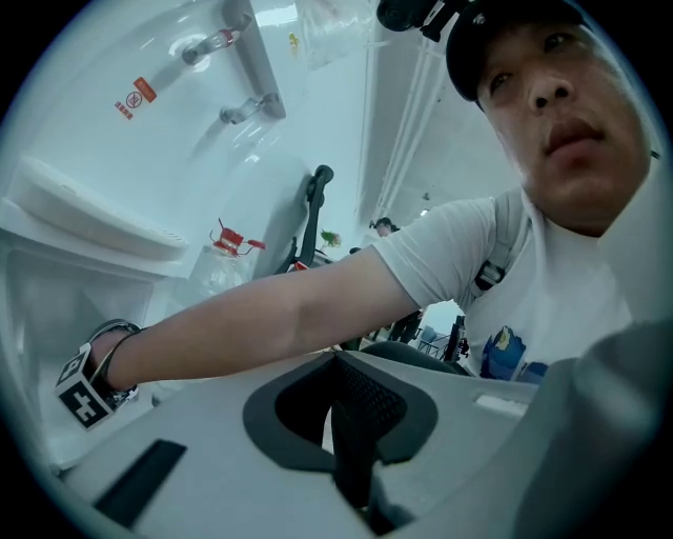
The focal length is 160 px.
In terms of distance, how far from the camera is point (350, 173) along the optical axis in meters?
1.760

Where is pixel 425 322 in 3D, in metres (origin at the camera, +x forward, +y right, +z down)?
(3.704, 2.293, 1.379)

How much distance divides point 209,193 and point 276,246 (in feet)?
2.528

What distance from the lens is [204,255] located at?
303 mm

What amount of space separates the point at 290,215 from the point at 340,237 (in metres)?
0.719

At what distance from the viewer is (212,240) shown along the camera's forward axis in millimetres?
387

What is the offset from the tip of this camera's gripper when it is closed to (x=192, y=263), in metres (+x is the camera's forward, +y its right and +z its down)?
(0.094, -0.239, -0.063)

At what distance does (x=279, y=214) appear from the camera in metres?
0.845

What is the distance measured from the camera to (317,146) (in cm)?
88.0

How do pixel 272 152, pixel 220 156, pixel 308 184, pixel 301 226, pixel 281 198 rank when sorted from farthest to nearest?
1. pixel 301 226
2. pixel 308 184
3. pixel 281 198
4. pixel 272 152
5. pixel 220 156

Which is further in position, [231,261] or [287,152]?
[287,152]

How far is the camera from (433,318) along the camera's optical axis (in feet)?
11.989

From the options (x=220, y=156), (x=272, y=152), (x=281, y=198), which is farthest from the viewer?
(x=281, y=198)

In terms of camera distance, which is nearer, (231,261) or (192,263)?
(192,263)

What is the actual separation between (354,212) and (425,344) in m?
3.502

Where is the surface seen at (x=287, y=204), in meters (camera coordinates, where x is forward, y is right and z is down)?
(0.882, -0.293, -0.386)

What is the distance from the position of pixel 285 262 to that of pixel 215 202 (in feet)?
2.145

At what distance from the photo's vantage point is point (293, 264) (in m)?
0.883

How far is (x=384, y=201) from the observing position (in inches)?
128.85

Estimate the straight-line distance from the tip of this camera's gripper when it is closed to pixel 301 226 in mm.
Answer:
1152

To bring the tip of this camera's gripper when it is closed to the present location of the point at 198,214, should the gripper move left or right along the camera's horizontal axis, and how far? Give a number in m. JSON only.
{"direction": "left", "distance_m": 0.222}

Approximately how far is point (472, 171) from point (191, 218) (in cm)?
365.0

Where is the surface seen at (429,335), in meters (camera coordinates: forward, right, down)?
(3.507, 2.331, 1.657)

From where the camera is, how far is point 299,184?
2.970 feet

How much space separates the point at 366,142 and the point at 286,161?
1.603 metres

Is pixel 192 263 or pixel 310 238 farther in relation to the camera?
pixel 310 238
